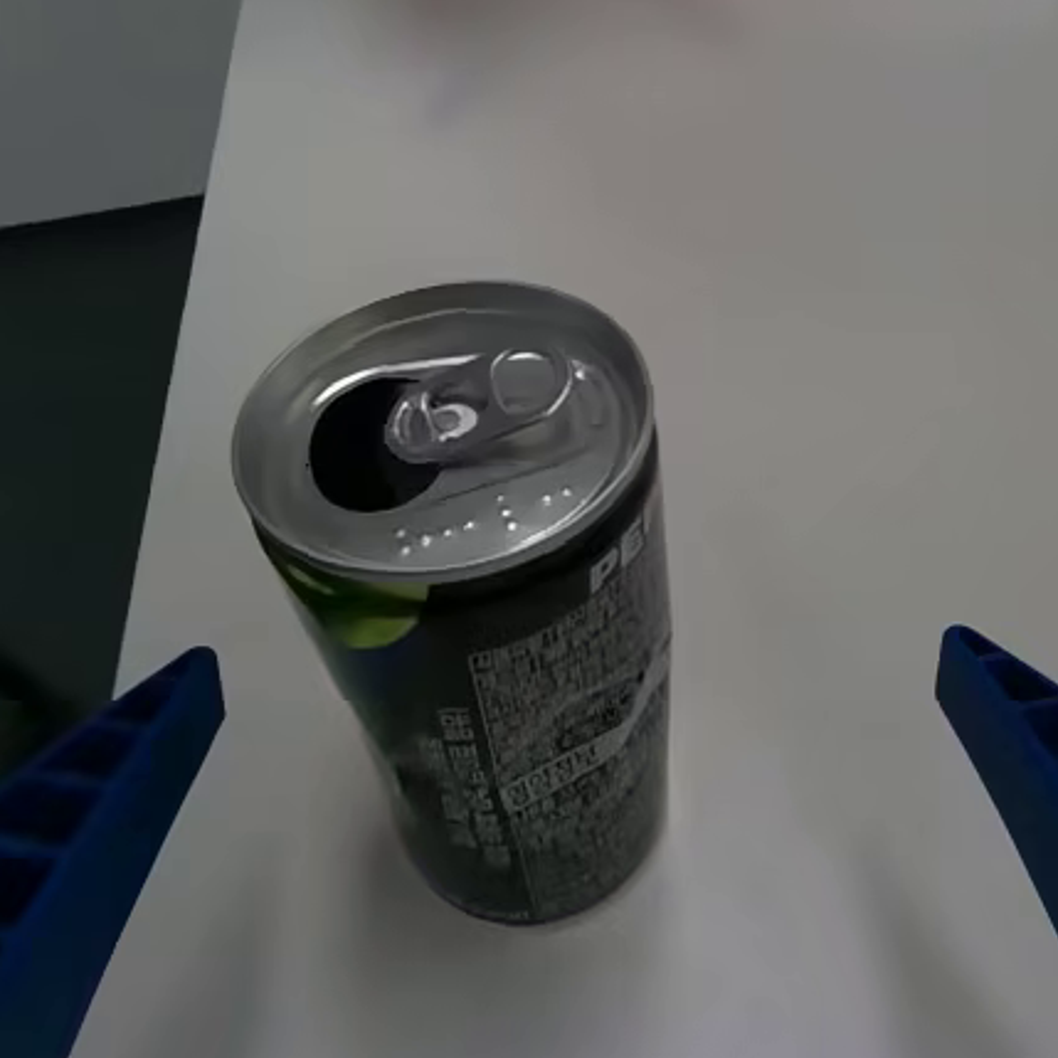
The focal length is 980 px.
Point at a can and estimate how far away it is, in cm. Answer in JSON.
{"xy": [474, 529], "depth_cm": 10.8}
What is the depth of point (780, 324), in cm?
28.4
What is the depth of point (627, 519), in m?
0.113
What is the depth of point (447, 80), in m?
0.427
